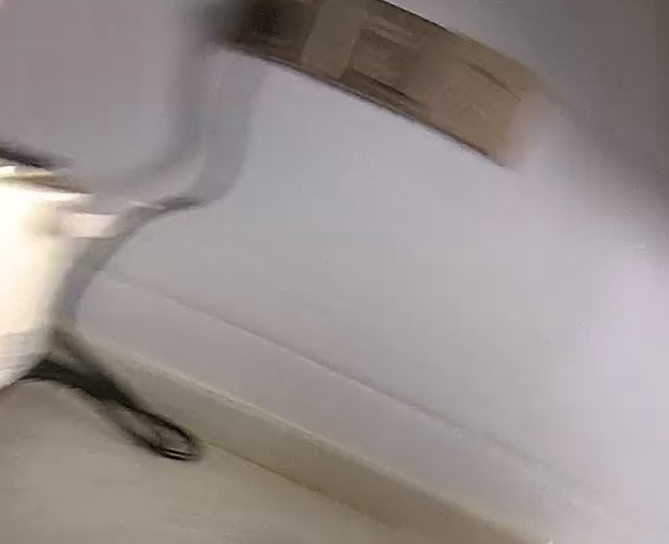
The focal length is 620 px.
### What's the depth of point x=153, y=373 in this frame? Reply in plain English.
The depth is 48.5 cm.

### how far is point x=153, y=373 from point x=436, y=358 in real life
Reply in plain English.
Roughly 23.5 cm in a straight line.

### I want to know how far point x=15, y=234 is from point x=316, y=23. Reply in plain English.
Roughly 32.6 cm in a straight line.

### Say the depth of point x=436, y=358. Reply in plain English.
Close to 51.3 cm.

